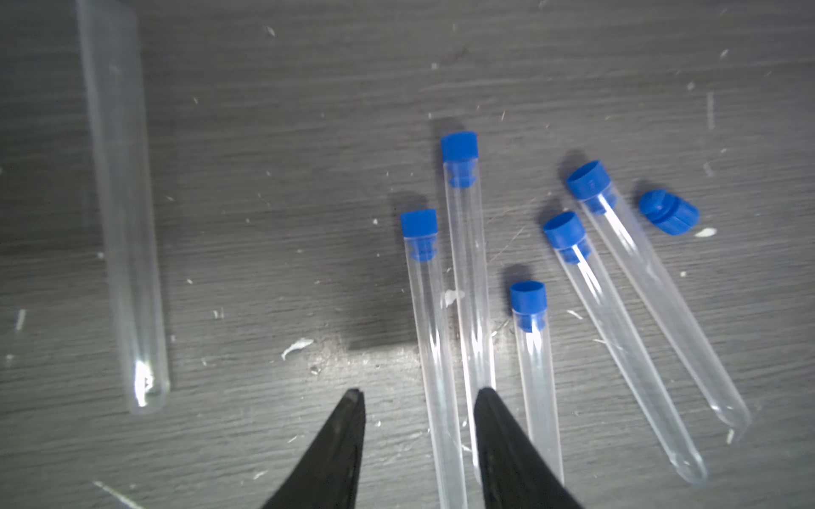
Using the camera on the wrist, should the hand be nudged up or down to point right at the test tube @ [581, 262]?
up

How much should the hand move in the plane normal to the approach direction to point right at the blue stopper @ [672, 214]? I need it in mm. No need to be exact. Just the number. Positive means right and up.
119, 41

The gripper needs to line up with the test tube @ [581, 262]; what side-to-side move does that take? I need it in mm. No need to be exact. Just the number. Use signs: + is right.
79

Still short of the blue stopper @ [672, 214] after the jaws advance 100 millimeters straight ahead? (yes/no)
no

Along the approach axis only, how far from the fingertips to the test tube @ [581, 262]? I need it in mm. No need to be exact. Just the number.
54

